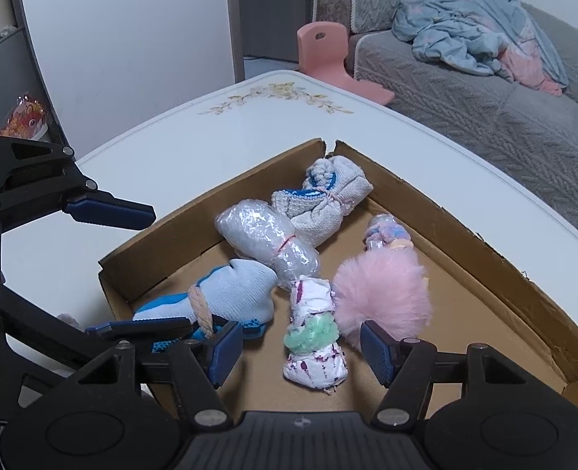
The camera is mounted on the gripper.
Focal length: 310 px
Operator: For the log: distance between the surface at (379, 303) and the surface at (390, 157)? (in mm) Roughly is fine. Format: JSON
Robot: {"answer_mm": 229}
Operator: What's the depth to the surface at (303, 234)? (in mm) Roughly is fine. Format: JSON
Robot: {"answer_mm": 222}
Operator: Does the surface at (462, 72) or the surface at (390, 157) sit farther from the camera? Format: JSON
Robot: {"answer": "surface at (462, 72)"}
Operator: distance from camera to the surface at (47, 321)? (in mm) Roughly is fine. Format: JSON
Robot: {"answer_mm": 84}
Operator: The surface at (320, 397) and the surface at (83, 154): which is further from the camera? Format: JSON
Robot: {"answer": "surface at (83, 154)"}
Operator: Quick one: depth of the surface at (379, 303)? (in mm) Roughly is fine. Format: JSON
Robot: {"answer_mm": 169}
